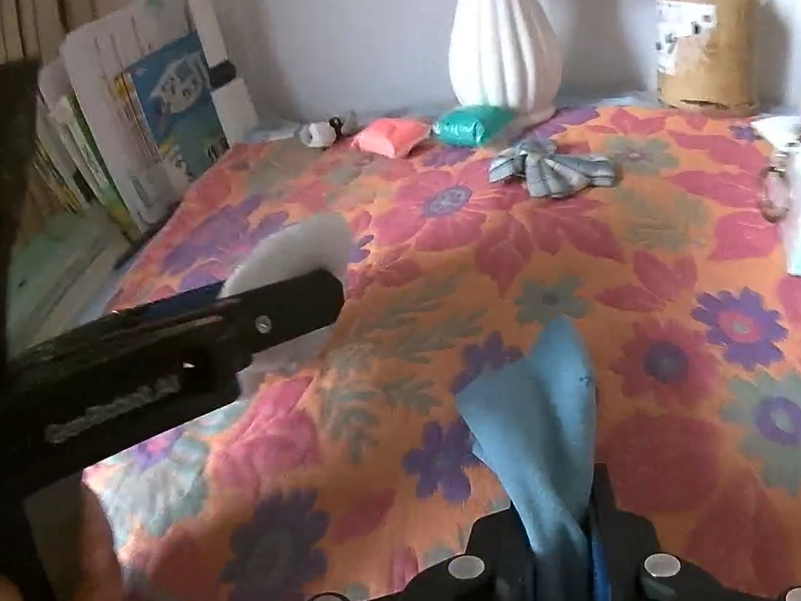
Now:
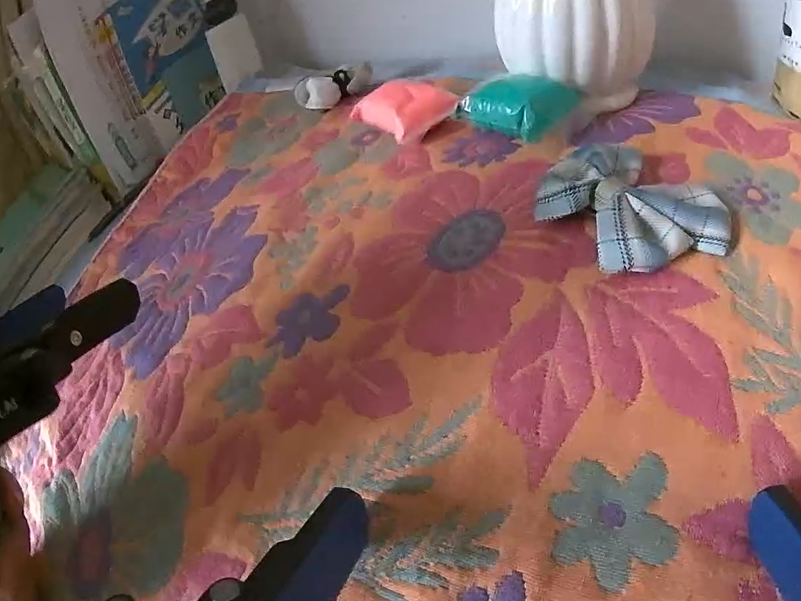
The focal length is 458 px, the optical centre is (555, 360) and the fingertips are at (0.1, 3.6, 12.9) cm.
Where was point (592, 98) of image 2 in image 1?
[521, 116]
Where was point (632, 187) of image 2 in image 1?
[548, 156]
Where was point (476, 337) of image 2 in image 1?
[461, 240]
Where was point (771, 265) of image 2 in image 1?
[645, 186]
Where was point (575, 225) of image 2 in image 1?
[516, 183]
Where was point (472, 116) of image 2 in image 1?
[441, 136]
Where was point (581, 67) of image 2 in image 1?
[511, 95]
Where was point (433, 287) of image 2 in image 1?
[430, 225]
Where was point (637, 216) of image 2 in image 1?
[552, 169]
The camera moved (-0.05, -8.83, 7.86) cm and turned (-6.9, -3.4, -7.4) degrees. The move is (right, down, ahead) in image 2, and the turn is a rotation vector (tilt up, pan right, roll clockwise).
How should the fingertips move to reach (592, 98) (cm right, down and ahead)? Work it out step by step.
Match in image 1: (521, 116)
Lens distortion: too large to triangulate
Estimated depth ~ 22.6 cm
Right of the camera ~ 2.0 cm
Down from the camera ~ -14.7 cm
From the fingertips = (right, down, depth) - fingertips = (2.0, -14.7, 22.6) - (0.1, 3.6, 12.9) = (1.9, -18.3, 9.7) cm
Would the fingertips close on that exact spot? no
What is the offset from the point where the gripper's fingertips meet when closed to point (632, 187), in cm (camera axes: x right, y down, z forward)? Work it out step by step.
Match in image 1: (548, 156)
Lens distortion: too large to triangulate
Estimated depth ~ 16.4 cm
Right of the camera ~ 2.9 cm
Down from the camera ~ -6.6 cm
From the fingertips = (right, down, depth) - fingertips = (2.9, -6.6, 16.4) - (0.1, 3.6, 12.9) = (2.8, -10.2, 3.5) cm
Would the fingertips close on that exact spot? no
